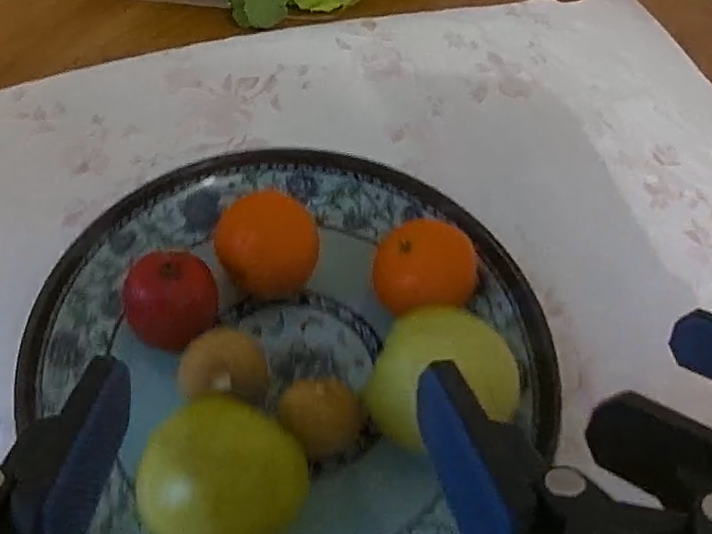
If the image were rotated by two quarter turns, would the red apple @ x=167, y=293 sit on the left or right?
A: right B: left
A
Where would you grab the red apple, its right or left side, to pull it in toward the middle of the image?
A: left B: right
B
